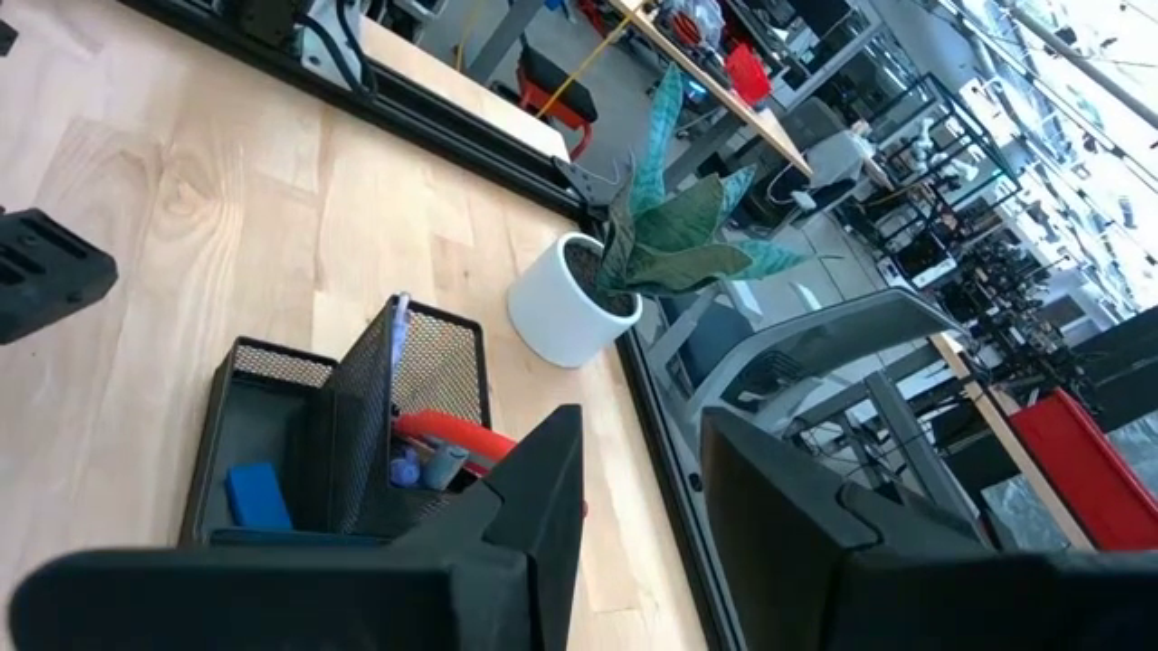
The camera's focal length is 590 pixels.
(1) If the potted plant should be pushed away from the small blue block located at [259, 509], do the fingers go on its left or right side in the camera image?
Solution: left
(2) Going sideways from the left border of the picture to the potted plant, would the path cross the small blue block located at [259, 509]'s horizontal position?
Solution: yes
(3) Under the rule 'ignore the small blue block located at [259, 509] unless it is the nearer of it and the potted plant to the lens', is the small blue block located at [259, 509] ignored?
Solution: no
